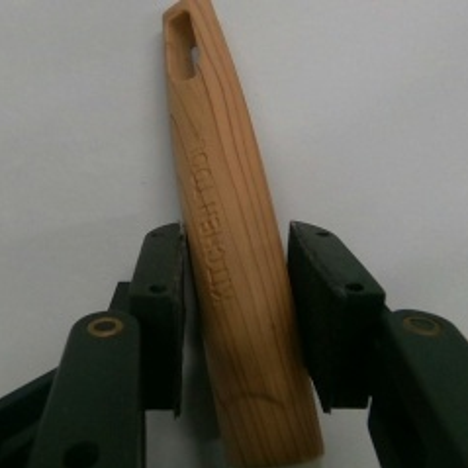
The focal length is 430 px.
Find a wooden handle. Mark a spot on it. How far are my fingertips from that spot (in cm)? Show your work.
Where the fingertips would meet: pixel (228, 263), depth: about 11.4 cm
Wooden handle: pixel (237, 196), depth: about 8.9 cm
Forward = object depth - fingertip depth = 8.9 - 11.4 = -2.5 cm
Right of the fingertips: about 0.0 cm
Down from the fingertips: about -1.5 cm
Total distance = sqrt(forward^2 + right^2 + down^2) = sqrt((-2.5)^2 + 0.0^2 + (-1.5)^2) = 2.9 cm
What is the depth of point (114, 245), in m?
0.115
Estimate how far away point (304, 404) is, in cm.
8.1
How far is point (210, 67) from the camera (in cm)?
9.6
